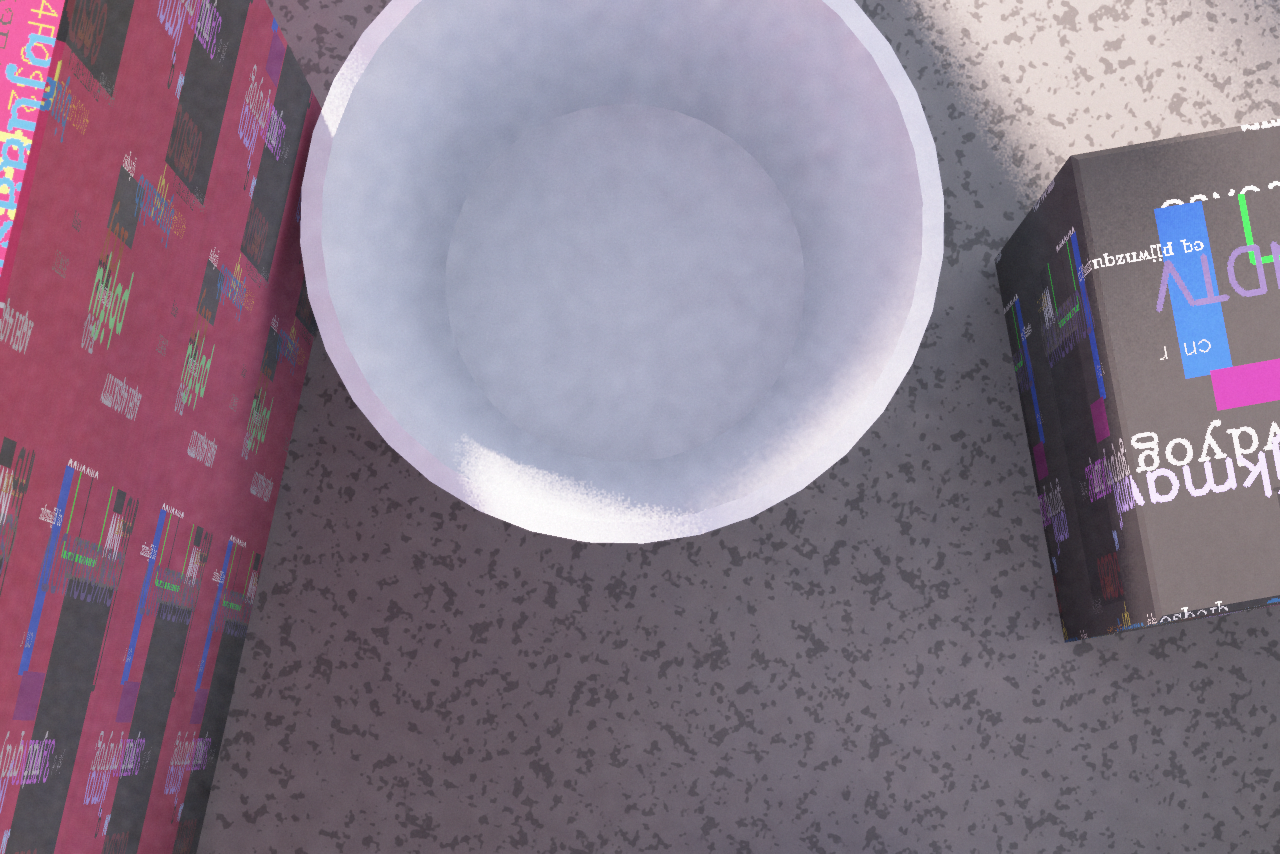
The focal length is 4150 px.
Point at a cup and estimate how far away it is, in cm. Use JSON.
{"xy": [622, 250], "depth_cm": 66.4}
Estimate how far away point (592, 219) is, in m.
0.664
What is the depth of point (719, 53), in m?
0.632
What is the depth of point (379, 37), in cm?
58.6
